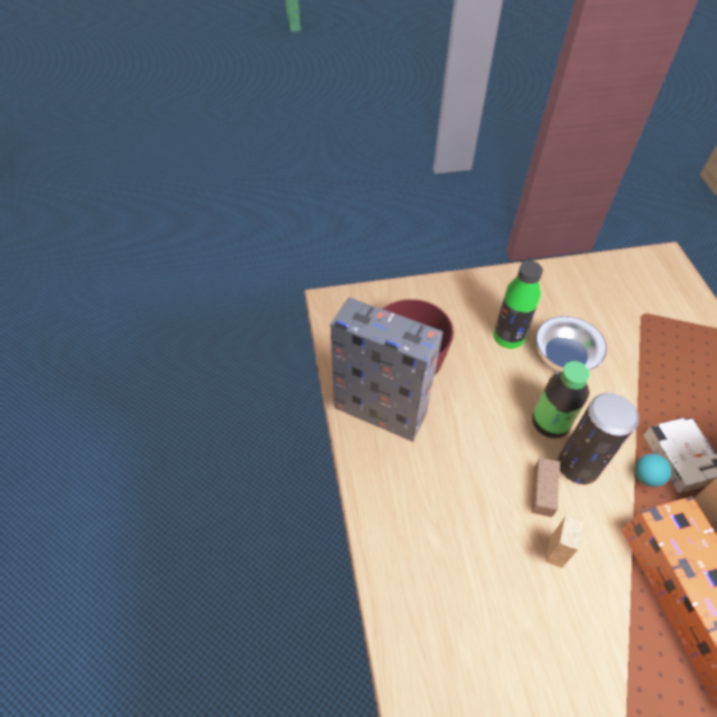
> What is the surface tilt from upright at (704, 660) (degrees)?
0
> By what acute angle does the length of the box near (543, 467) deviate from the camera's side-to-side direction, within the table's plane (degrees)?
77
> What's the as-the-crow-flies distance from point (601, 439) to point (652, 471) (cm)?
11.5
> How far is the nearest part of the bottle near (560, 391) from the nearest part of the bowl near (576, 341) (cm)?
4.3
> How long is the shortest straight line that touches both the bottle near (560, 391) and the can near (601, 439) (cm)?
1.7
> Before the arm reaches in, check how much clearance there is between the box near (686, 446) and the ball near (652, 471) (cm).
0.7
